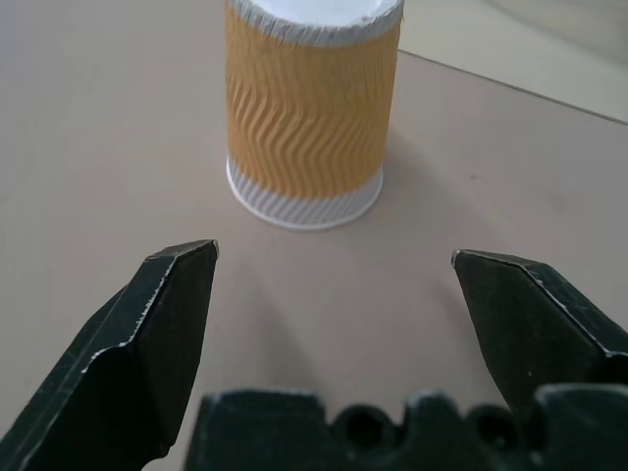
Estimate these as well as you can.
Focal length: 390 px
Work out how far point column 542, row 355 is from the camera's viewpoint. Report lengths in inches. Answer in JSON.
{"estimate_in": 2.7}
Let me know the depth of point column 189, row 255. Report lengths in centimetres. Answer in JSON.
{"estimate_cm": 8.1}
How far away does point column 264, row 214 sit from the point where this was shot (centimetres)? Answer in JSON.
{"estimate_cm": 16.7}
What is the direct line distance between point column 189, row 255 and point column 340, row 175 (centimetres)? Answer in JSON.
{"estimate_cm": 8.3}
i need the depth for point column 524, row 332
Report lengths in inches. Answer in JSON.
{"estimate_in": 2.9}
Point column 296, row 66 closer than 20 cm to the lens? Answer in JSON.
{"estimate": true}
